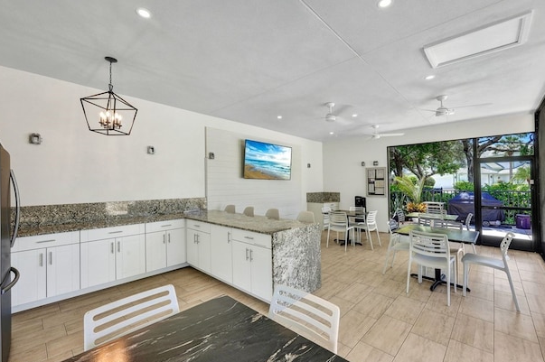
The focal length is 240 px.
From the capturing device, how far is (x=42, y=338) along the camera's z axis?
7.69ft

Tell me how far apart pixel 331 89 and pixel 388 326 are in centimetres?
319

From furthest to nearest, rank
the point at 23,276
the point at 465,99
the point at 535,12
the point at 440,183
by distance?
the point at 440,183
the point at 465,99
the point at 23,276
the point at 535,12

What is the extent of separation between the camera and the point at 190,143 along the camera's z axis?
15.7ft

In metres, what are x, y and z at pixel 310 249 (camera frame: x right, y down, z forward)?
(0.51, 0.91, 3.13)

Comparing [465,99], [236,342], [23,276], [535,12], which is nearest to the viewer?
[236,342]

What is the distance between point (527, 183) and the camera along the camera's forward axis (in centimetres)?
494

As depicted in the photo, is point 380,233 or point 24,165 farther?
point 380,233

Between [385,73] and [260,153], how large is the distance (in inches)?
134

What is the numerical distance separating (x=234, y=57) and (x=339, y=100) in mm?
2112

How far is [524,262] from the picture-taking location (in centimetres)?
422

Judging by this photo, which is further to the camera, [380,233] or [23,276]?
[380,233]

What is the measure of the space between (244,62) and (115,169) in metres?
2.68

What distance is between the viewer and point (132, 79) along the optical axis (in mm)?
3389

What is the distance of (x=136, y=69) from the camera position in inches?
121

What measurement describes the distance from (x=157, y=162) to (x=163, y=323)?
12.0 feet

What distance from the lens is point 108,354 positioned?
37.7 inches

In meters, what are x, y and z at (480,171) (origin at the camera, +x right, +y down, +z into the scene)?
(4.85, -0.23, 5.43)

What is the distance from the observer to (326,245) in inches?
220

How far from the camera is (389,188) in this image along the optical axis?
6.88m

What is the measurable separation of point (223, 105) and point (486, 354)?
4.67 metres

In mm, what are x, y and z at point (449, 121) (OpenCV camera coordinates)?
(4193, -1407, 5545)
